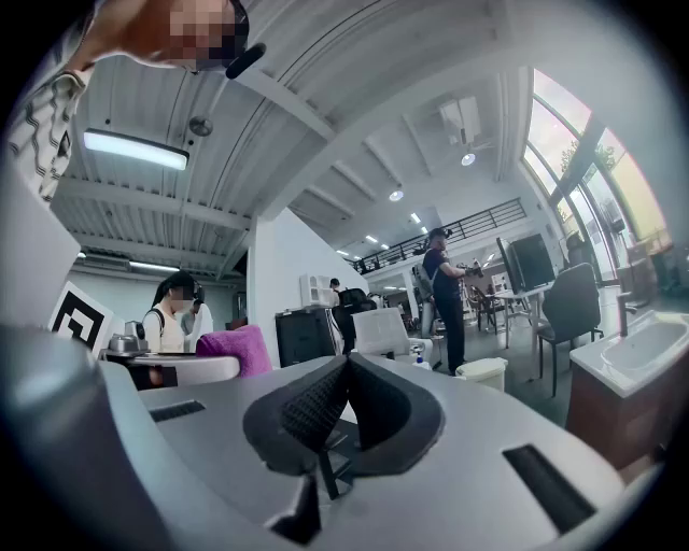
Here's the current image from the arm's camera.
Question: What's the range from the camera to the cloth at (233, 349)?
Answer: roughly 13 cm

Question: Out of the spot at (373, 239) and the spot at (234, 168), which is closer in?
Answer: the spot at (234, 168)

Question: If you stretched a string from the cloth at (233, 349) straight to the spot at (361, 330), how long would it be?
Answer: roughly 134 cm

